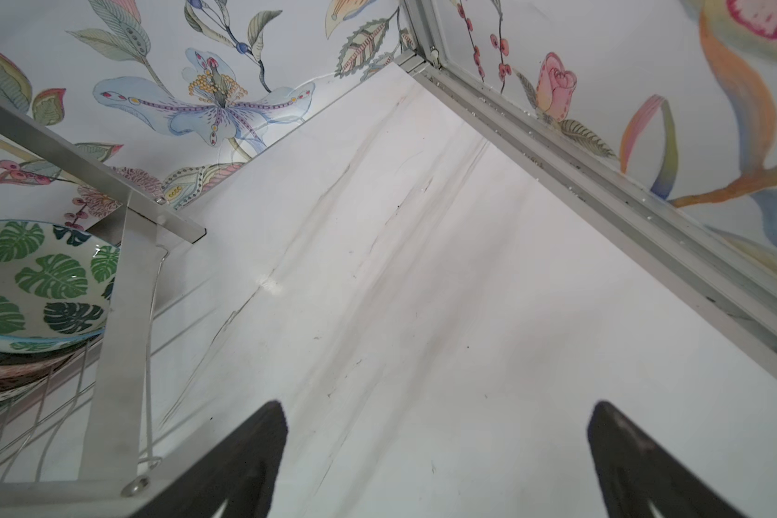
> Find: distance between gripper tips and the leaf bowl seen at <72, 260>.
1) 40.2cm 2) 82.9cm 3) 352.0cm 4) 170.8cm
1)
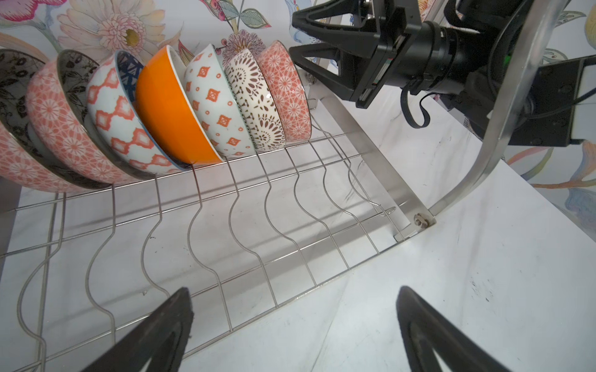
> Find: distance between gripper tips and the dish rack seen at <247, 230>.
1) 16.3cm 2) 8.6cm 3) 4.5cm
1)
